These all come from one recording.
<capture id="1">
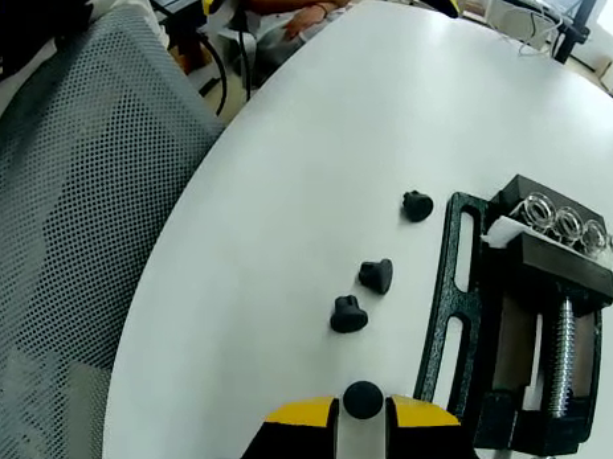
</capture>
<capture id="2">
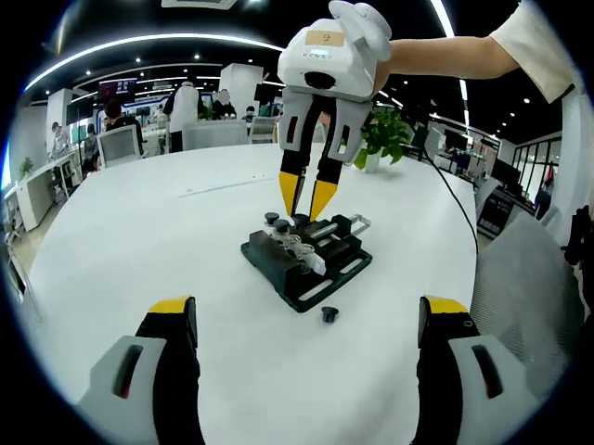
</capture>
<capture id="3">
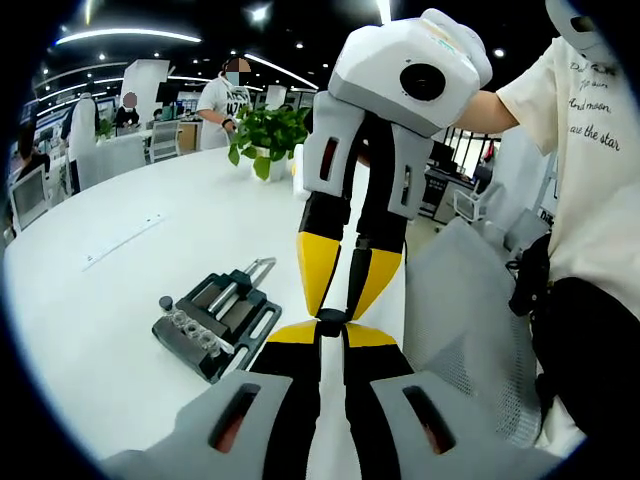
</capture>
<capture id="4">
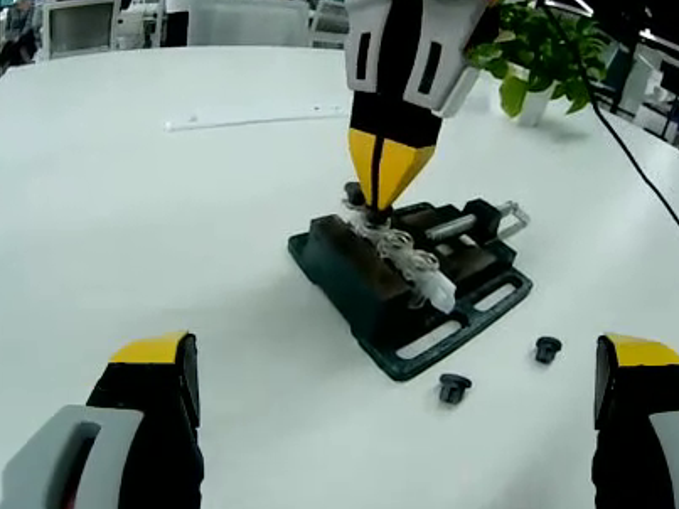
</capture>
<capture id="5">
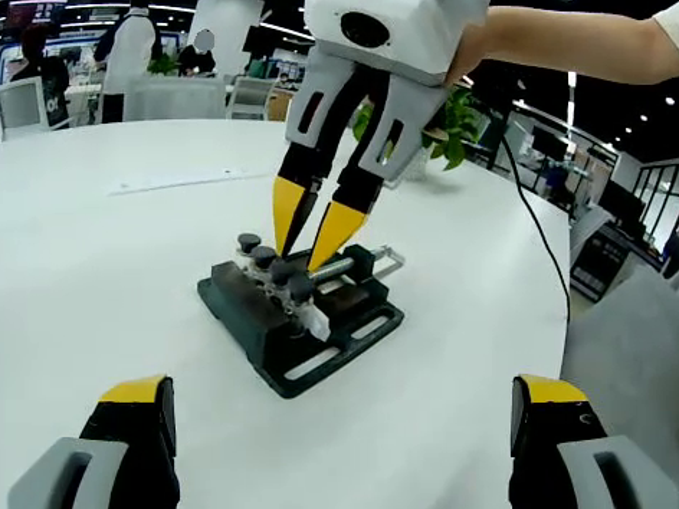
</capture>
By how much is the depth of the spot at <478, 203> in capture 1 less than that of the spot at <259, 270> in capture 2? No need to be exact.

8 centimetres.

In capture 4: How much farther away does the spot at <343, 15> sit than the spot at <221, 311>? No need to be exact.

254 centimetres.

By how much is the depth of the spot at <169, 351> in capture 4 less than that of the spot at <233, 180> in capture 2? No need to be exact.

44 centimetres.

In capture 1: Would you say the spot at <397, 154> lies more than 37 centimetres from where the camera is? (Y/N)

N.

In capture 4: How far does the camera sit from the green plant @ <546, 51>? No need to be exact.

54 centimetres.

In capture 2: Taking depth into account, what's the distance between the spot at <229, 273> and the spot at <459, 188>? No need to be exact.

127 centimetres.

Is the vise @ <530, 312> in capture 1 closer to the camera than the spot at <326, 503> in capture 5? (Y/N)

Y.

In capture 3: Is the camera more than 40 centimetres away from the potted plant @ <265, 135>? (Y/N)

Y.

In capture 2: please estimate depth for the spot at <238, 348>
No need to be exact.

14 centimetres.

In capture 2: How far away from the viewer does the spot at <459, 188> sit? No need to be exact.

92 centimetres.

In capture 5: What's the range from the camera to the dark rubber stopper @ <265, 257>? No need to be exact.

22 centimetres.

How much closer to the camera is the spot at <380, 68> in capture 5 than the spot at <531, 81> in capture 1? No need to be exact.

12 centimetres.

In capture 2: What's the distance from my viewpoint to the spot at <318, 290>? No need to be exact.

22 centimetres.

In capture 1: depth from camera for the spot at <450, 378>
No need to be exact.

11 centimetres.

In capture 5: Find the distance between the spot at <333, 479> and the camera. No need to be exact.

14 centimetres.

